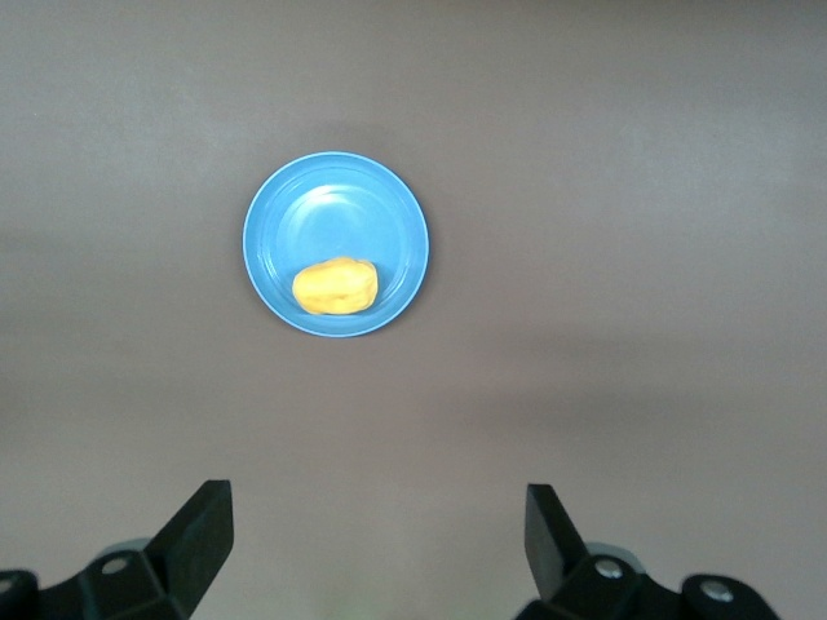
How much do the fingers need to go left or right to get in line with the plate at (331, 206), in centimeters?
Compared with the fingertips, the plate at (331, 206) sits off to the side by 7.9cm left.
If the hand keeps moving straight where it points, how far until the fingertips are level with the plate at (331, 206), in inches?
The forward distance from the fingertips along the gripper's axis to the plate at (331, 206) is 15.8in.
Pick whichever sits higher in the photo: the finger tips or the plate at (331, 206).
The plate at (331, 206) is higher in the photo.
